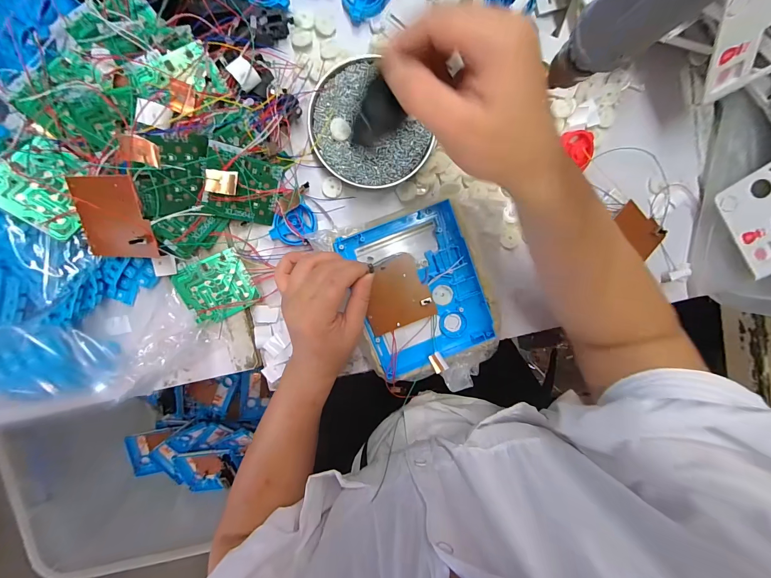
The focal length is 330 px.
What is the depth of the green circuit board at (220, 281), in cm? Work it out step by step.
Edges: (184, 303), (247, 270)
Physical size ~ 8.0 cm
Size in pixels = sqrt((247 - 184)**2 + (303 - 270)**2) = 71 px
Depth = focal length * physical size / size in pixels = 330 * 8.0 / 71 = 37.2 cm
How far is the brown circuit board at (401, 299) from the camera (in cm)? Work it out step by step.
Edges: (384, 261), (411, 323)
Physical size ~ 7.4 cm
Size in pixels = sqrt((411 - 384)**2 + (323 - 261)**2) = 68 px
Depth = focal length * physical size / size in pixels = 330 * 7.4 / 68 = 35.9 cm
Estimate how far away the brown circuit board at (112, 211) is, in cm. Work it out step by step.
Edges: (67, 178), (159, 256)
Physical size ~ 11.0 cm
Size in pixels = sqrt((159 - 67)**2 + (256 - 178)**2) = 121 px
Depth = focal length * physical size / size in pixels = 330 * 11.0 / 121 = 30.0 cm
